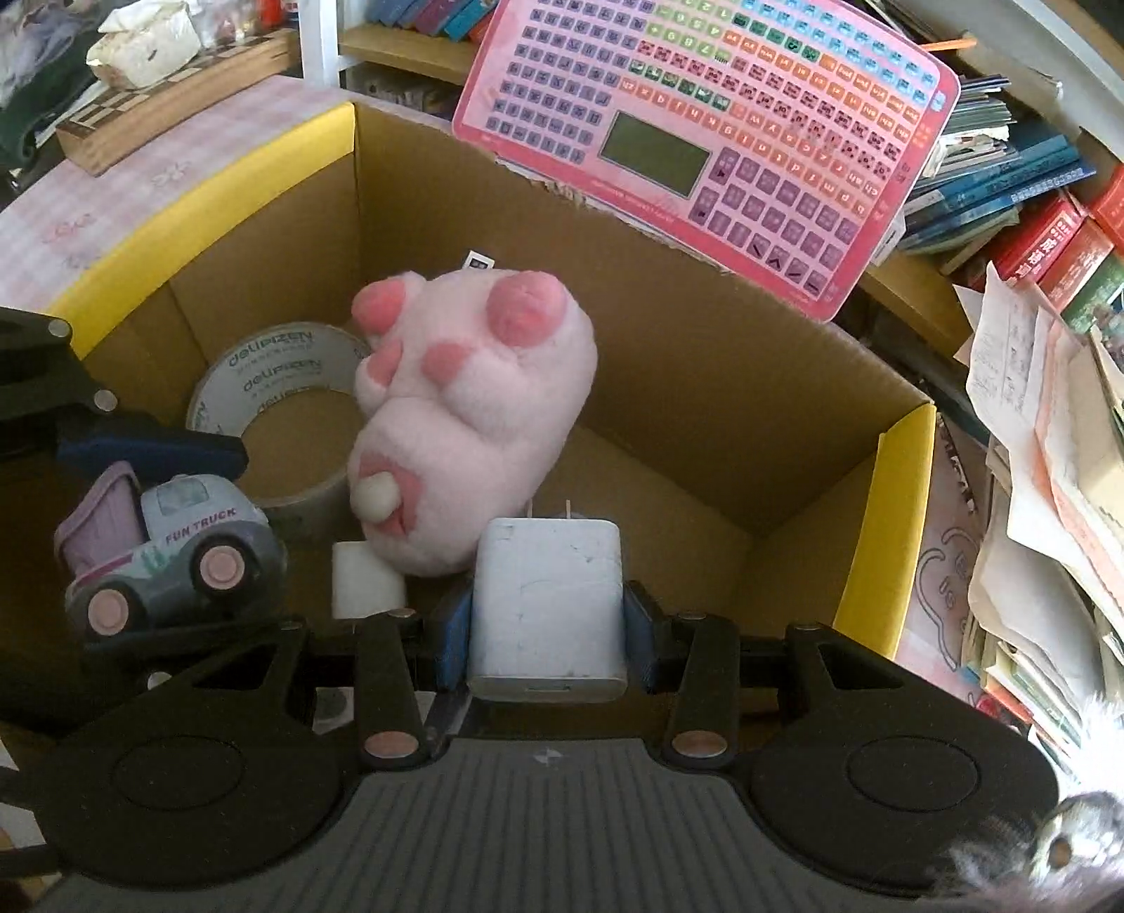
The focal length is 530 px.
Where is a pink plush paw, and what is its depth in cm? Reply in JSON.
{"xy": [478, 408], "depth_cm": 14.6}
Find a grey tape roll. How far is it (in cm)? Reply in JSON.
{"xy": [282, 373], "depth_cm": 21.6}
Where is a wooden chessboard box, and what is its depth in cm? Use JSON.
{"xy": [176, 92], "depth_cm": 32.0}
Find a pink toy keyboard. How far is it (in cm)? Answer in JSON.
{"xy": [710, 134], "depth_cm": 28.0}
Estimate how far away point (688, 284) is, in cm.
15.5
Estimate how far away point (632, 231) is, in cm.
15.1
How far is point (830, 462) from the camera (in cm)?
16.8
